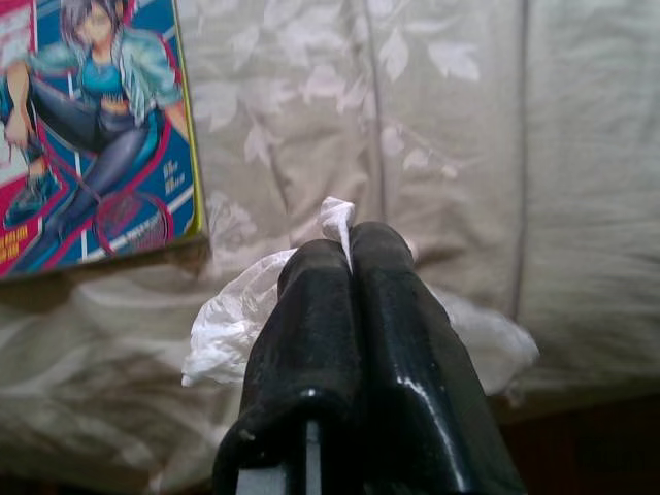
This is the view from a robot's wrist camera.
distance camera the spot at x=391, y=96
28.4 centimeters
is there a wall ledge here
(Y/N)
N
